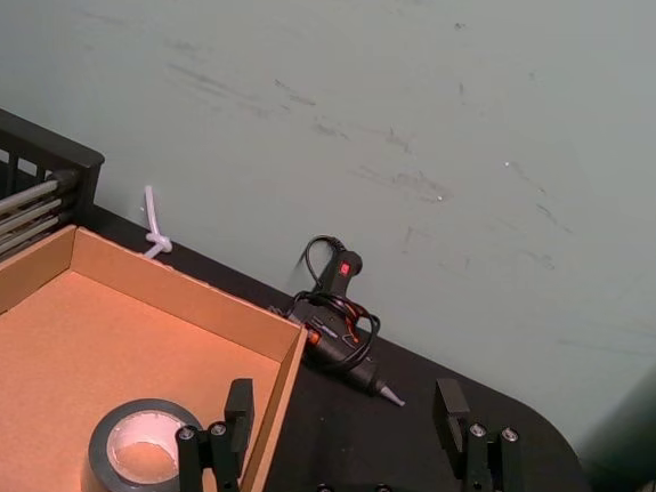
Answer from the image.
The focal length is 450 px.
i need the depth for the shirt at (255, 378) not in frame
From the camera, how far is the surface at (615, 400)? 44.6 centimeters
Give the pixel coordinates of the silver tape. (111, 480)
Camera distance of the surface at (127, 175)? 44.8 centimeters
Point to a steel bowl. not in this picture
